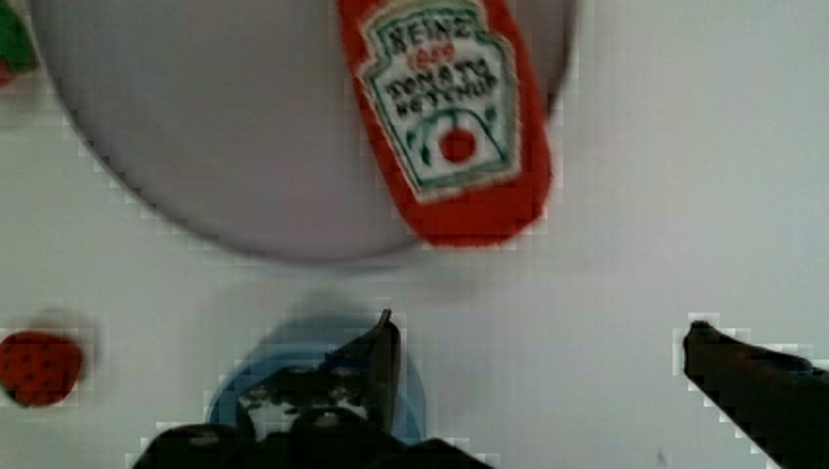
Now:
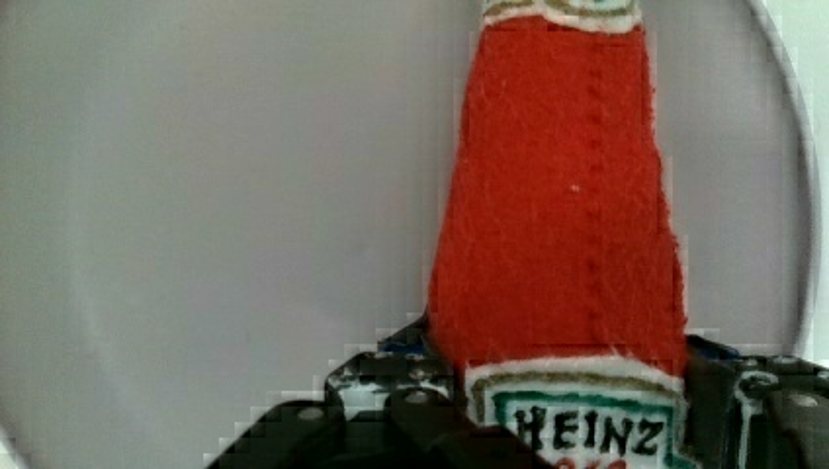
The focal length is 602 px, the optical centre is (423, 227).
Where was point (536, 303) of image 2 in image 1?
out of view
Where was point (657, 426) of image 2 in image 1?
moved
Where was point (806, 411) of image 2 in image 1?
on the gripper
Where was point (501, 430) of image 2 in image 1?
on the gripper
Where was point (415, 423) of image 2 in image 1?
on the gripper
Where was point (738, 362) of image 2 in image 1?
on the gripper
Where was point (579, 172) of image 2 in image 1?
out of view
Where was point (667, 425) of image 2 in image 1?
moved
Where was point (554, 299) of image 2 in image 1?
out of view
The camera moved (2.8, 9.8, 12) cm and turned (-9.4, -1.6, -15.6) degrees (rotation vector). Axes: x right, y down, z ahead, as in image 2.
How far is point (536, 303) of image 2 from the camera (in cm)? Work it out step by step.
Match in image 1: out of view, so can't triangulate
Depth ≈ 13.1 cm
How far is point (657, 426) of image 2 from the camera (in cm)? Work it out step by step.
Match in image 1: it moved, so can't triangulate
Depth ≈ 12.8 cm
